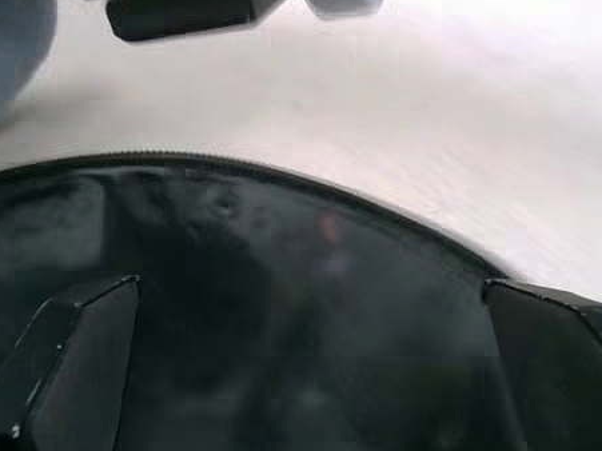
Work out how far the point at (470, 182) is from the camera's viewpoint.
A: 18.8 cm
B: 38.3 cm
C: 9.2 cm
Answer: A: 18.8 cm
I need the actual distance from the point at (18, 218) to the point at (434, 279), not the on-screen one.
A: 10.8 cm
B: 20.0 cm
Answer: A: 10.8 cm
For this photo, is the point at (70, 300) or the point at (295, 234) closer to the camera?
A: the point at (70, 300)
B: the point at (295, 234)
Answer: A: the point at (70, 300)
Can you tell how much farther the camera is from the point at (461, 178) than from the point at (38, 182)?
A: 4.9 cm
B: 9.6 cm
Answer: A: 4.9 cm
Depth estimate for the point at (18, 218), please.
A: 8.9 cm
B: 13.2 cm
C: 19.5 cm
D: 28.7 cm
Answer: B: 13.2 cm
